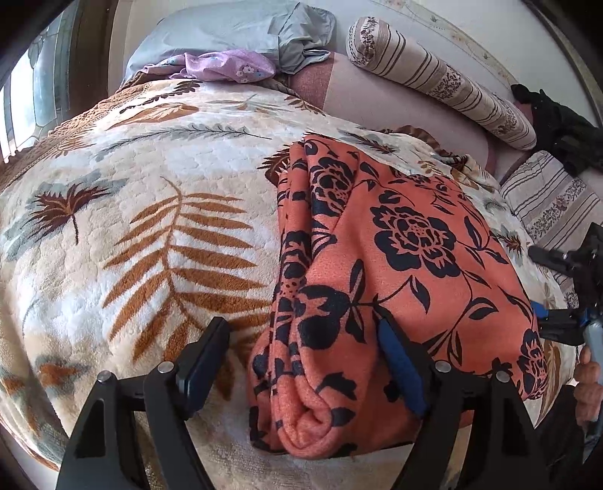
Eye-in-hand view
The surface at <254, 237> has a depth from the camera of 6.5 in.
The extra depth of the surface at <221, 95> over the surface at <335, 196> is 10.2 in.
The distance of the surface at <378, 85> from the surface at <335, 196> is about 23.3 in.
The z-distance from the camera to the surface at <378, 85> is 19.1 in.
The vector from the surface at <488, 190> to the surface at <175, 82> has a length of 39.4 in.
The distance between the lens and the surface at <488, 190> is 22.8 in.
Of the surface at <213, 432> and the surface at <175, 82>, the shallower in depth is the surface at <213, 432>.
